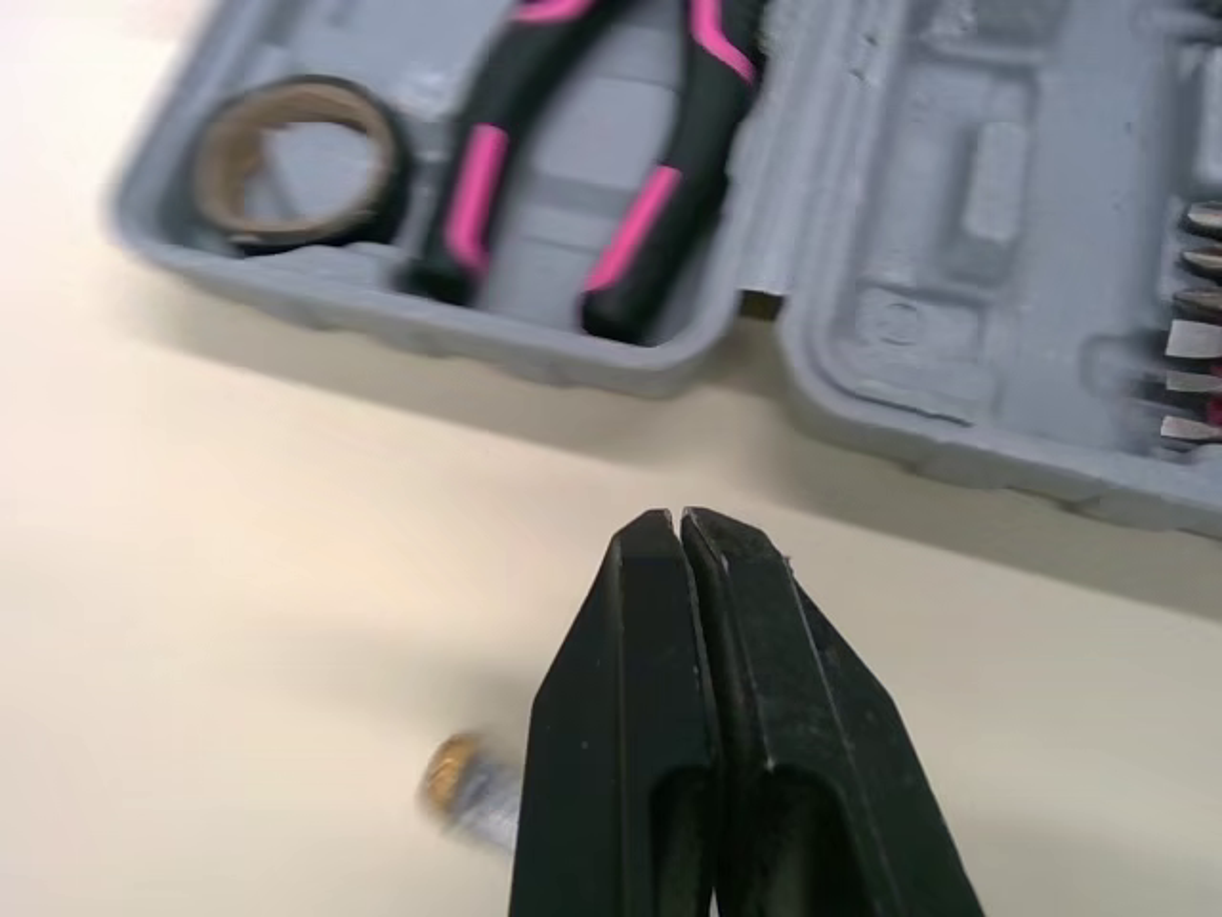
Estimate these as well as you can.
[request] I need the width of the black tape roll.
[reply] About 4.3cm.
